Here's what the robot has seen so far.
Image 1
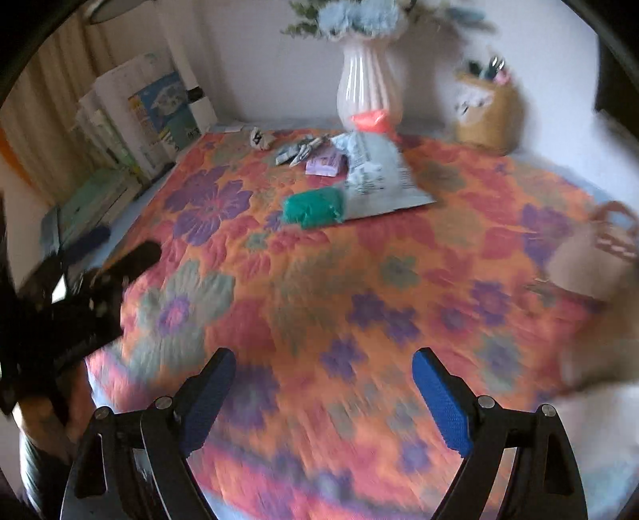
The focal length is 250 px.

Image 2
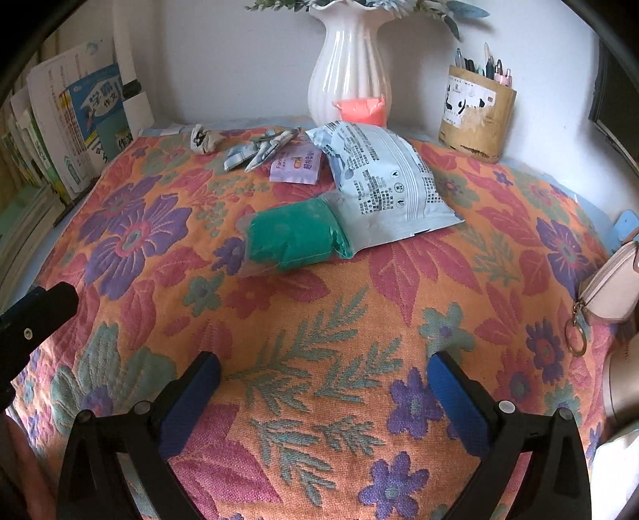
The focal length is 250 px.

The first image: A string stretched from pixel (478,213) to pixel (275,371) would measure 0.240 meters.
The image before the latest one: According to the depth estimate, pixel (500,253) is 0.182 meters from the camera.
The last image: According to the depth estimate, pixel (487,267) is 0.143 meters from the camera.
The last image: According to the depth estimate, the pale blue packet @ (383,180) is 0.140 meters from the camera.
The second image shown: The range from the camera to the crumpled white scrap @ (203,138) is 0.231 meters.
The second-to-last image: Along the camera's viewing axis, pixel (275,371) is 0.163 meters out.
